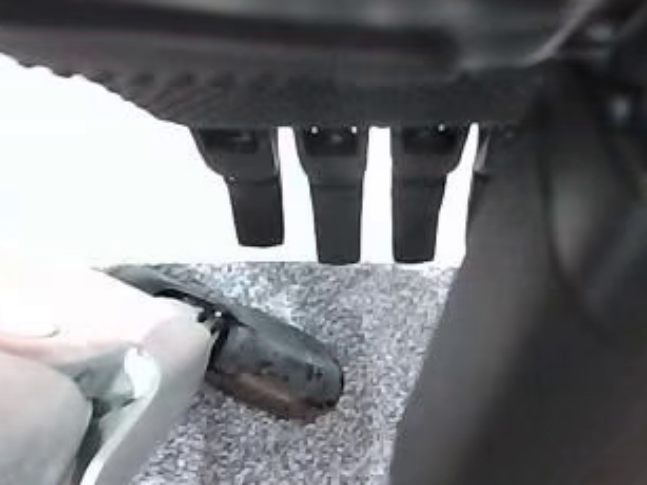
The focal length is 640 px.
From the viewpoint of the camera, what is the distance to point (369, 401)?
19.78 inches

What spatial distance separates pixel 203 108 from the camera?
0.086 metres

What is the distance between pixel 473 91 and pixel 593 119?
0.021m

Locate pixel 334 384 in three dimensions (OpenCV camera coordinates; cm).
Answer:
(0.7, 11.2, 48.8)

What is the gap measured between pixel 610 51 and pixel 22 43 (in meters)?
0.053

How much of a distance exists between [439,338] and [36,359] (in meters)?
0.126

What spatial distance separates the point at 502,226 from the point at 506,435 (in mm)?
19

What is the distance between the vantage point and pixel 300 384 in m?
0.476

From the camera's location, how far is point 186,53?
6.4 cm

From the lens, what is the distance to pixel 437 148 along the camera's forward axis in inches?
5.49

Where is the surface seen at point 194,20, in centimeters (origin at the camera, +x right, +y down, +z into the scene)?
(-1.1, -1.9, 5.6)

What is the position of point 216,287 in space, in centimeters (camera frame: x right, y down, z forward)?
(-8.4, 3.7, 50.3)

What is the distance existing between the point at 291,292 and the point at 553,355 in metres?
0.460

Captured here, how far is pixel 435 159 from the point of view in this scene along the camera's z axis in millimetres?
145

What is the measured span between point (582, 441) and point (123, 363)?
0.174 metres

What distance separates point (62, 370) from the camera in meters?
0.169

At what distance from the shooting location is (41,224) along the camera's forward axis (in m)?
0.495

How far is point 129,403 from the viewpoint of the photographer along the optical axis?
0.195 metres
